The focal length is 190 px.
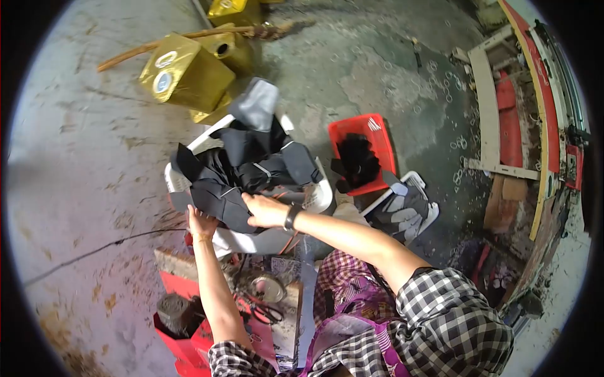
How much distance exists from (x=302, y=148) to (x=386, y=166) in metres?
0.69

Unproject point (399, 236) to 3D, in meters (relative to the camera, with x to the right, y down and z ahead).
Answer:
(0.558, 0.282, 0.992)

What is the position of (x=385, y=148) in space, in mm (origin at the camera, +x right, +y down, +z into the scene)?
(436, -206, 938)

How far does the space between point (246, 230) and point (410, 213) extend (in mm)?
913

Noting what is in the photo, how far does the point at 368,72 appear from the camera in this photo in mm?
946

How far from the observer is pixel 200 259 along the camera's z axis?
380 mm

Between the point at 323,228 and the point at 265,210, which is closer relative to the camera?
the point at 323,228

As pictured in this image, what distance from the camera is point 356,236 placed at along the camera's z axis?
0.31 meters

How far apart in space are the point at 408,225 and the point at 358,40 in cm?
115.5

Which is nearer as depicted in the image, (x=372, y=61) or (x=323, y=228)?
(x=323, y=228)

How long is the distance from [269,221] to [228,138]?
27.1cm

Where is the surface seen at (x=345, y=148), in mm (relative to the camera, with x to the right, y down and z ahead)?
(228, -210, 1011)

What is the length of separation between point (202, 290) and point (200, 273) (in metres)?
0.04

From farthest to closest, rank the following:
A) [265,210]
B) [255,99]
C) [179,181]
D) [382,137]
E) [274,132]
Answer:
[382,137] → [179,181] → [274,132] → [255,99] → [265,210]

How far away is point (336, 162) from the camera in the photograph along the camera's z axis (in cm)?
97.5

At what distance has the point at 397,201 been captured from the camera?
101.3 cm

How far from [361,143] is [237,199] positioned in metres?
0.80

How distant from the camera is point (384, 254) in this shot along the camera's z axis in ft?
0.94

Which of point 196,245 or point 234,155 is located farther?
point 234,155

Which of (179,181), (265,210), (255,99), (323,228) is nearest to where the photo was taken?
(323,228)

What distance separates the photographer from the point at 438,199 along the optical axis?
1.06m

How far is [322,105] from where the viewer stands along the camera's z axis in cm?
101.7

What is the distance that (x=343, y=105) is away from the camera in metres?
1.01
